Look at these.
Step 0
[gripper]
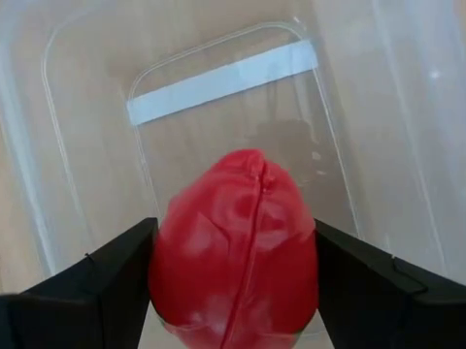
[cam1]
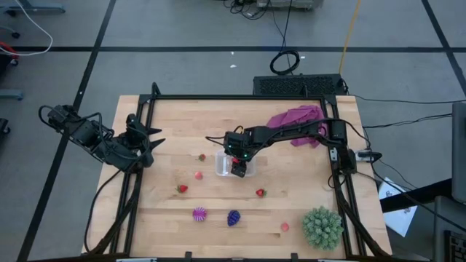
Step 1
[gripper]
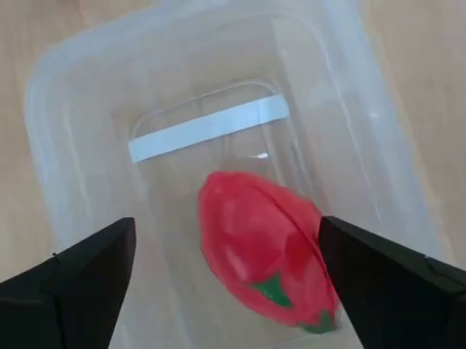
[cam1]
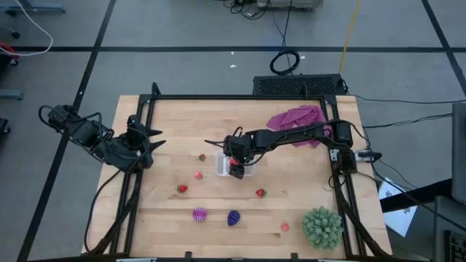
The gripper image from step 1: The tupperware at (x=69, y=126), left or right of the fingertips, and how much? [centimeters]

Left: 7.9 cm.

